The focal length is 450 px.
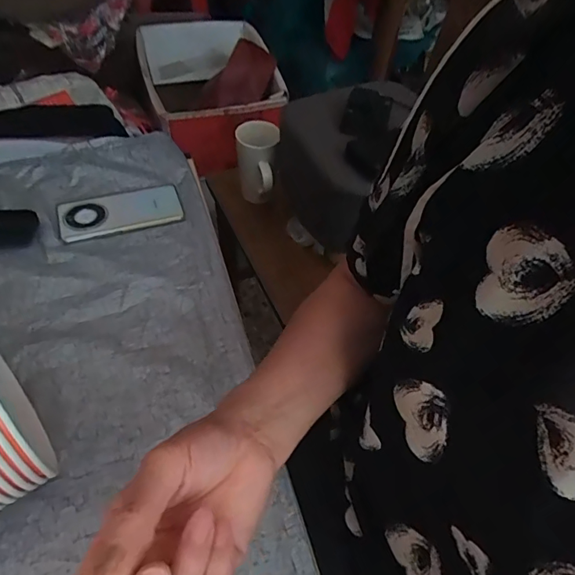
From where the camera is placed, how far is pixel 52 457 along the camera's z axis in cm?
41.6

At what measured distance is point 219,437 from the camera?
10.65 inches

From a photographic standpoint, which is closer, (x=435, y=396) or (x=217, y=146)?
(x=435, y=396)

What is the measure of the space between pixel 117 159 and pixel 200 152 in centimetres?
46.5

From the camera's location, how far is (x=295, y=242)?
0.894 m

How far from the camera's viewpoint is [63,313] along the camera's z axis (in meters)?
0.510

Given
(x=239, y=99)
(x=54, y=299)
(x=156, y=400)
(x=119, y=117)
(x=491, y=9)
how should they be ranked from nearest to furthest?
(x=491, y=9) → (x=156, y=400) → (x=54, y=299) → (x=119, y=117) → (x=239, y=99)

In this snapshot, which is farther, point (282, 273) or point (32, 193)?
point (282, 273)

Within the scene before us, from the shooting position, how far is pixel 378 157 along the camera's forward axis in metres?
0.717

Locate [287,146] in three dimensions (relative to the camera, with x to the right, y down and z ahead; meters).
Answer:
(-0.001, -0.267, 0.855)

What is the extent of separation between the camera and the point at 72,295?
52.5cm

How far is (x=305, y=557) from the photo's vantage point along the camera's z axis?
0.381 m

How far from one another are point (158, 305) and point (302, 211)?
0.417 m

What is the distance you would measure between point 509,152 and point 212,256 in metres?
0.415

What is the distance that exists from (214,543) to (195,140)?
3.411ft

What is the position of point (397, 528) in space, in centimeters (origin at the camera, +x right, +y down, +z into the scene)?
(8.4, 18.4, 34.4)

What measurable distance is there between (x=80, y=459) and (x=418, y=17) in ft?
6.283

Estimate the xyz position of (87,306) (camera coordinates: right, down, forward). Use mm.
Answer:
(-231, 22, 520)

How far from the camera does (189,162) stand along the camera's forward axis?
72.1cm

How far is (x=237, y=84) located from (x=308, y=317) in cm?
119.6

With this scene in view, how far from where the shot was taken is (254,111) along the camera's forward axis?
1.254 metres

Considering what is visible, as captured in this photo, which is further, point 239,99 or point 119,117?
point 239,99

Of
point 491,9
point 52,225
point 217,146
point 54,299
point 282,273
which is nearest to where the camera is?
point 491,9
